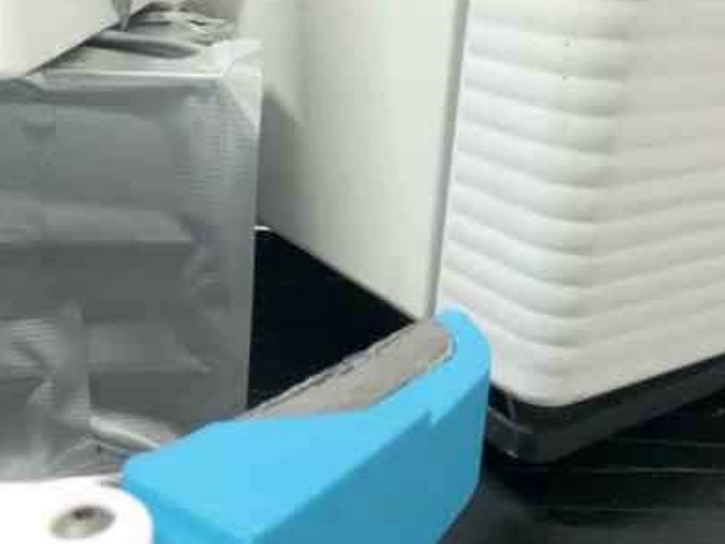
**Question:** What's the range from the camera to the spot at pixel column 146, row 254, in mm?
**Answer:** around 193 millimeters

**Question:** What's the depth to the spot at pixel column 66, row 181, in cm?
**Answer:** around 18.4 centimeters

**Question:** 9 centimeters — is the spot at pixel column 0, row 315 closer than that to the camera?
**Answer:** no

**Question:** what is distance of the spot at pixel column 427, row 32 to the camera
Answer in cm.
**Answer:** around 19.2 centimeters

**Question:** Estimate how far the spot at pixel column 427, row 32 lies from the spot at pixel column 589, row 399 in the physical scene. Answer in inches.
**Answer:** around 3.9 inches

